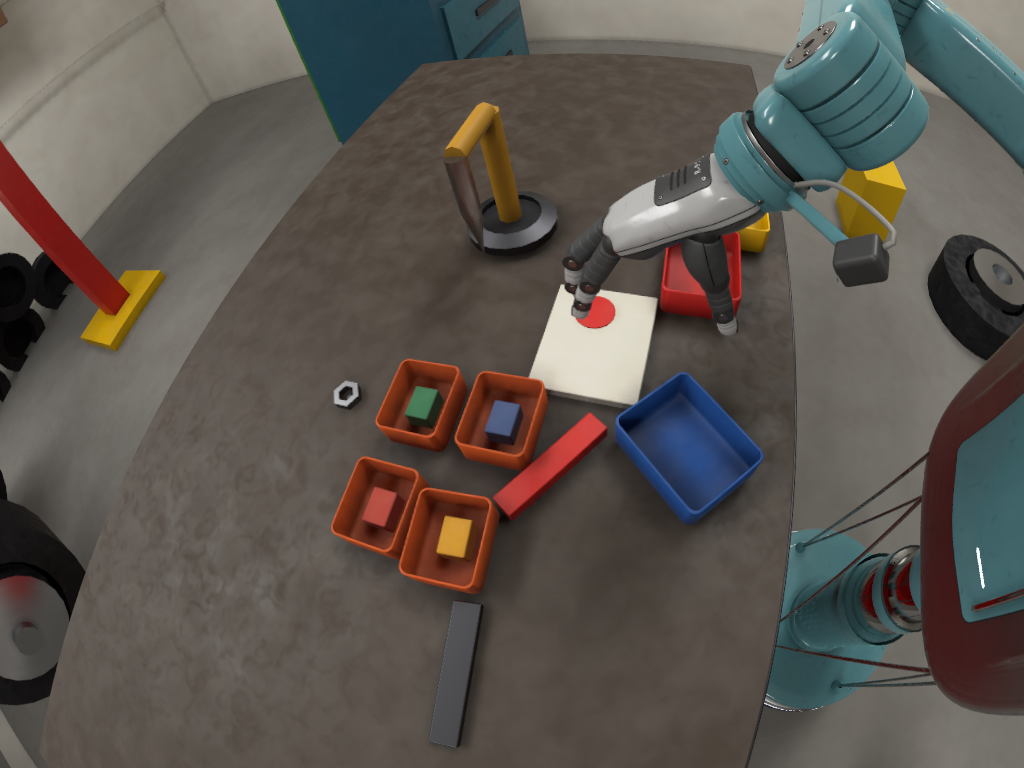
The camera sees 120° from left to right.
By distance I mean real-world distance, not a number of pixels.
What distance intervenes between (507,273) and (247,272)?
51.6 cm

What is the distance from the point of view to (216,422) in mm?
640

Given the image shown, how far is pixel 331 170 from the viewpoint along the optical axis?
0.957 m

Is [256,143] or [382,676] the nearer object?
[382,676]

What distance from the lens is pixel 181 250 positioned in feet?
9.011

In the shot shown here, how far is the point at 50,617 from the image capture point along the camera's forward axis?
103.9 cm

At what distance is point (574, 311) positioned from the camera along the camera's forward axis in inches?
14.98

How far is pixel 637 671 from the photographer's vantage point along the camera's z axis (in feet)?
1.289

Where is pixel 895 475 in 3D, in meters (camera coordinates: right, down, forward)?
(1.271, 0.303, 1.255)

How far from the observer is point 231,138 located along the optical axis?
369.5 centimetres

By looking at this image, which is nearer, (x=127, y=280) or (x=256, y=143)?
(x=127, y=280)

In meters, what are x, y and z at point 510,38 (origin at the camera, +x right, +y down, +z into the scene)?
(-0.007, -1.707, 2.002)

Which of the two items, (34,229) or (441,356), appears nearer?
(441,356)

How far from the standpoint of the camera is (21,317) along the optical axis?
8.496 ft

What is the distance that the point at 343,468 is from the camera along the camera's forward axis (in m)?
0.563

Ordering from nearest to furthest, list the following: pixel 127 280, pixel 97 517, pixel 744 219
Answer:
pixel 744 219
pixel 97 517
pixel 127 280

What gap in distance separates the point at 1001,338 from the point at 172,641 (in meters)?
2.553

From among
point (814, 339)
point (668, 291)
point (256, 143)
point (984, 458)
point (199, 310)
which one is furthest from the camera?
point (256, 143)

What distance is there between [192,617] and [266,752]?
20.0 cm

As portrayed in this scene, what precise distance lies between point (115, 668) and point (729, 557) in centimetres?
81.5

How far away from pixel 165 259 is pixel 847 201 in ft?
13.364

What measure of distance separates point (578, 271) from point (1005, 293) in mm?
2161

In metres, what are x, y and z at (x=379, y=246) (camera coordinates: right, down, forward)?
(-0.220, -0.228, 0.771)
